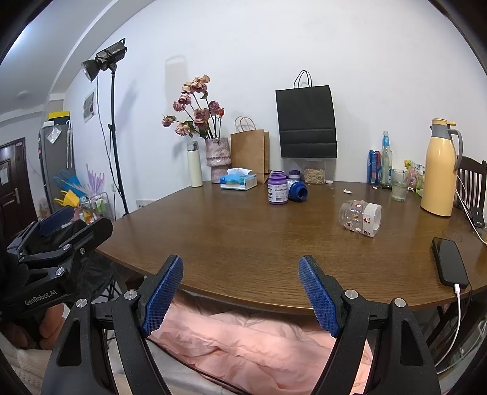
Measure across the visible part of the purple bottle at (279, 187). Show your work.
Actual size ≈ 6.4 cm
Edge pixels: (267, 187), (288, 187)
Size in the image = 288 - 267 = 21 px
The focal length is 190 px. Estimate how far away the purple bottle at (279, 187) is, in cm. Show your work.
Depth = focal length · actual size / size in the image = 190 · 6.4 / 21 = 57.9 cm
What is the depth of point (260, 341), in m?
0.206
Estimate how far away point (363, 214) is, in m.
0.316
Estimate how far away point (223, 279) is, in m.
0.269
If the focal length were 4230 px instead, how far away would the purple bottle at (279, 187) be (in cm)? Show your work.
Depth = focal length · actual size / size in the image = 4230 · 6.4 / 21 = 1289.1 cm
